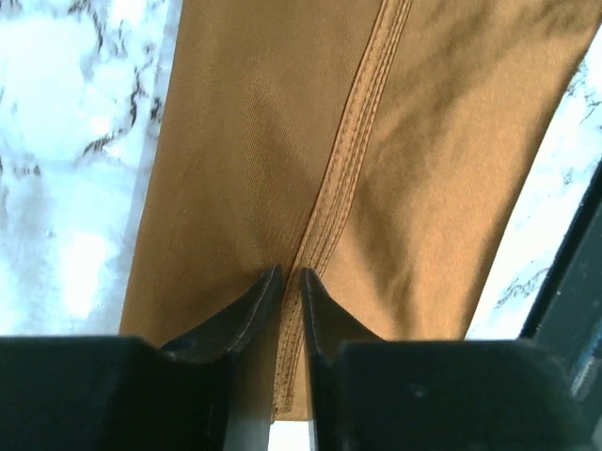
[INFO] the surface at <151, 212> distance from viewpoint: 13 cm
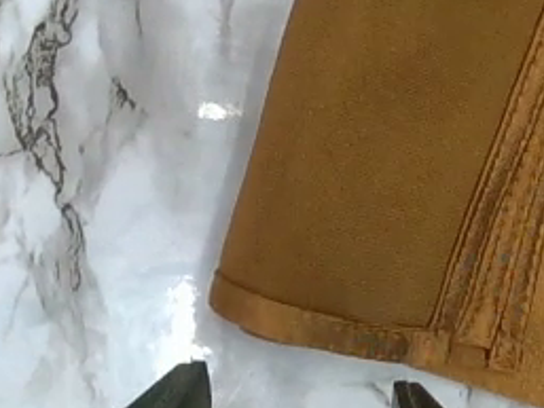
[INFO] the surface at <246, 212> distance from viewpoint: 19 cm
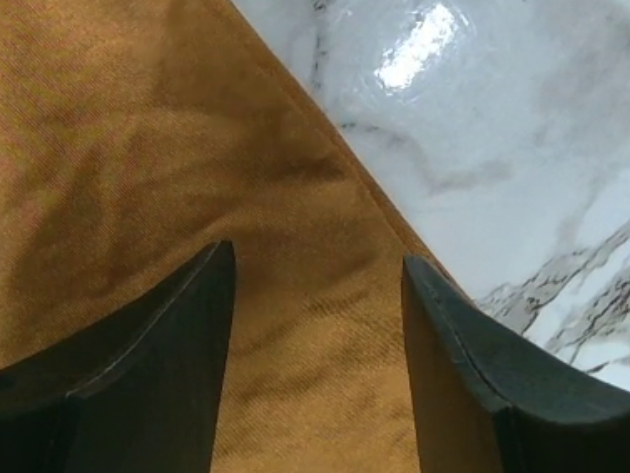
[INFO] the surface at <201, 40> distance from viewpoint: 16 cm
